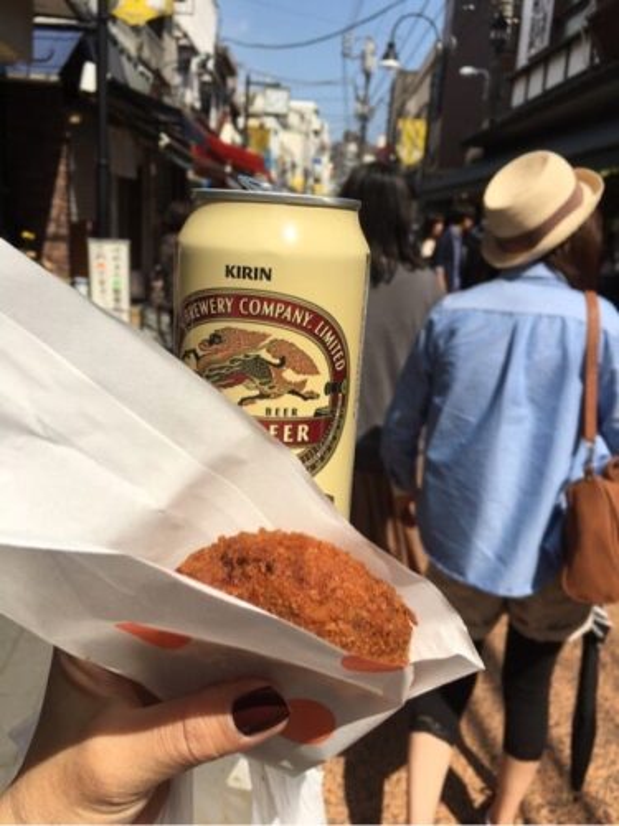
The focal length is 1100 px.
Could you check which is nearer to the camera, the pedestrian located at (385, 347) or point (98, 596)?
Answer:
point (98, 596)
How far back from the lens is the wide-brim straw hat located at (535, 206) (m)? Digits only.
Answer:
2.44
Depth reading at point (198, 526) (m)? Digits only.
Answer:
1.58
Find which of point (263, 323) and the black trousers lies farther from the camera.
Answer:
black trousers
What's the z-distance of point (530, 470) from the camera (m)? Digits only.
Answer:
2.47
